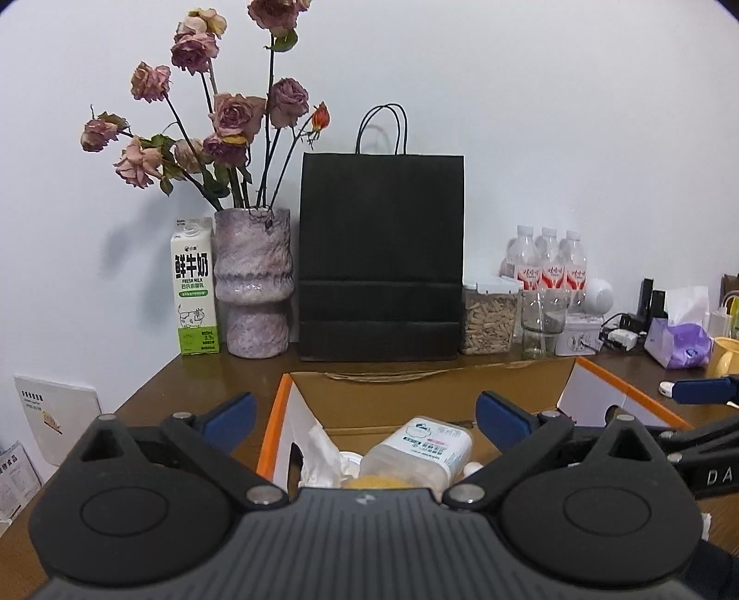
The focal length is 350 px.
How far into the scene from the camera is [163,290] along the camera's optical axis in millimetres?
618

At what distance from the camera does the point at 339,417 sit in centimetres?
33.5

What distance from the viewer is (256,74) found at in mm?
532

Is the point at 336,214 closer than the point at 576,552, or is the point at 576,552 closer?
the point at 576,552

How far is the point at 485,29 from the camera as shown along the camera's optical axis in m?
0.521

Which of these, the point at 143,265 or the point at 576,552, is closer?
the point at 576,552

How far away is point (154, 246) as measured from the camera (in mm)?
598

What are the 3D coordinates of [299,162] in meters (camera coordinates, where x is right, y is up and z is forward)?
(-0.122, 0.264, 0.572)

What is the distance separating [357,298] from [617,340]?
53.1cm

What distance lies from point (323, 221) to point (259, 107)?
0.196m

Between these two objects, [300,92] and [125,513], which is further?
[300,92]

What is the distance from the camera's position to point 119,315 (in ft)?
2.046

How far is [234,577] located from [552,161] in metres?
0.773

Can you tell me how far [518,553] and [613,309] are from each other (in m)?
0.853

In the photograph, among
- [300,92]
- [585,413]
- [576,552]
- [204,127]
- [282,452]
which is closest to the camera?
[576,552]

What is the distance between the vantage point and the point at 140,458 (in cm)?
6.2

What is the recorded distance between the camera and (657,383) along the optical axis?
1.316 ft

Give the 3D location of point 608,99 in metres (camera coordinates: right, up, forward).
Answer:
(0.578, 0.504, 0.559)

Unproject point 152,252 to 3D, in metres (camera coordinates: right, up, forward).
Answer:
(-0.437, 0.117, 0.600)

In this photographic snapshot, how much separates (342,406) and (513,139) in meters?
0.594

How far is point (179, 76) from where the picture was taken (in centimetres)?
51.5

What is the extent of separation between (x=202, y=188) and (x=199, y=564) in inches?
20.87

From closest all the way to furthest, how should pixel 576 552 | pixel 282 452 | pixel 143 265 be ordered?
pixel 576 552
pixel 282 452
pixel 143 265
